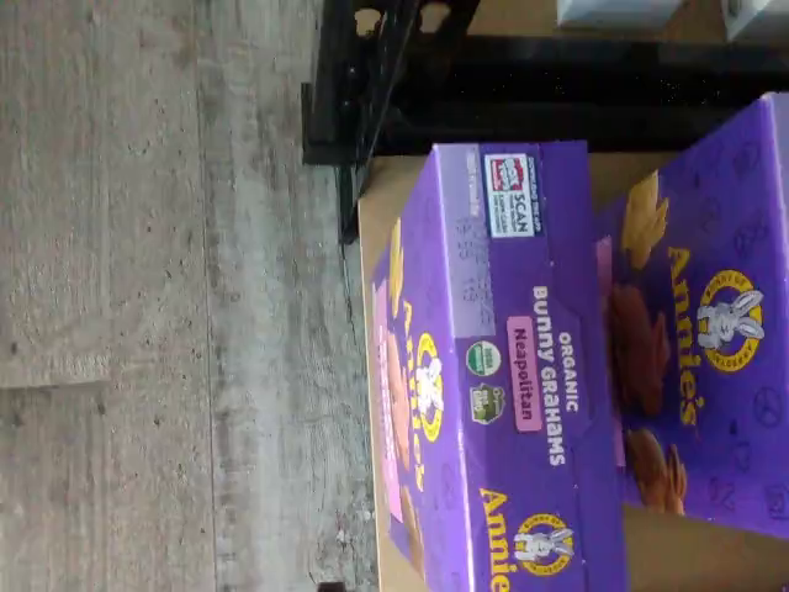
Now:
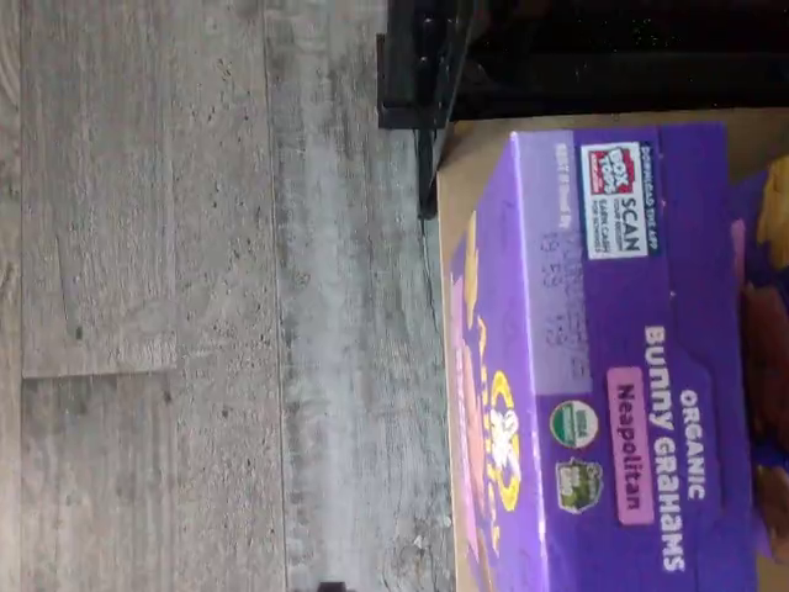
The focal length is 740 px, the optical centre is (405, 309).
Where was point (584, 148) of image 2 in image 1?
[487, 157]
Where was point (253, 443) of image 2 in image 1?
[184, 449]
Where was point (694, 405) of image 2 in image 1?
[569, 343]
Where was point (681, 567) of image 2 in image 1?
[562, 462]
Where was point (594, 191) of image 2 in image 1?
[495, 188]
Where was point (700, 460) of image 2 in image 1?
[574, 383]
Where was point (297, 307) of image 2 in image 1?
[227, 323]
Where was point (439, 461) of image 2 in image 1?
[359, 461]
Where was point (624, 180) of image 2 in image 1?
[516, 181]
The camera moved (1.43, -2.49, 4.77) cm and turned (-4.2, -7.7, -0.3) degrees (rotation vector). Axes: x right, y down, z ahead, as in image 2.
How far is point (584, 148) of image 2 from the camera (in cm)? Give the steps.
In image 1: (487, 157)
Lens distortion: small
Corrected for the turn = (487, 157) rotated by (4.2, 7.7, 0.3) degrees = (593, 96)
Shift in y = 96 − 148 = -52 px
Pixels from centre = 96 − 309 = -213 px
Depth = (focal length × move down − pixels from centre × move ahead) / shift = (740 × (-2.49) − (-213) × 4.77) / (-52) = (-1842.6 − (-1016.01)) / (-52) = -826.59 / (-52) = 15.9 cm
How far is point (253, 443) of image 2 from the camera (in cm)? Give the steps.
In image 1: (184, 449)
Lens distortion: small
Corrected for the turn = (184, 449) rotated by (4.2, 7.7, 0.3) degrees = (290, 389)
Shift in y = 389 − 443 = -54 px
Pixels from centre = 389 − 309 = 80 px
Depth = (focal length × move down − pixels from centre × move ahead) / shift = (740 × (-2.49) − 80 × 4.77) / (-54) = (-1842.6 − 381.6) / (-54) = -2224.2 / (-54) = 41.2 cm
